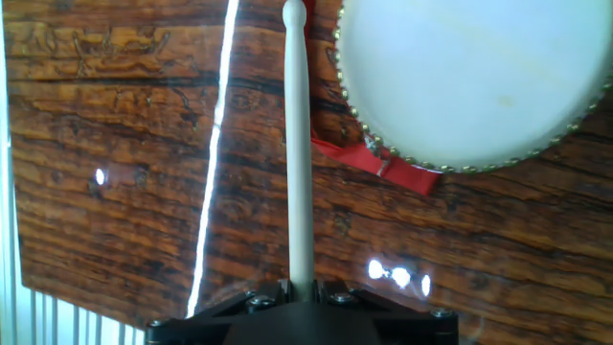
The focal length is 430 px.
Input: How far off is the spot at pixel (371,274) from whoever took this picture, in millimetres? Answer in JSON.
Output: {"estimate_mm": 433}
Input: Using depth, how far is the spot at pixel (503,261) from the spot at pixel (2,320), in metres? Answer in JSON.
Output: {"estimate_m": 0.716}
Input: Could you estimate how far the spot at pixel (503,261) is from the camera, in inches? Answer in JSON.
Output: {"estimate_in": 15.2}
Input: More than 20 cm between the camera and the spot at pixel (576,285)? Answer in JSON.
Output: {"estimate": true}
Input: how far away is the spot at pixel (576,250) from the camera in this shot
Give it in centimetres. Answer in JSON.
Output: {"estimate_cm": 36.2}
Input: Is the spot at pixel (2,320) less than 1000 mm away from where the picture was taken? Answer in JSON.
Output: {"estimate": true}
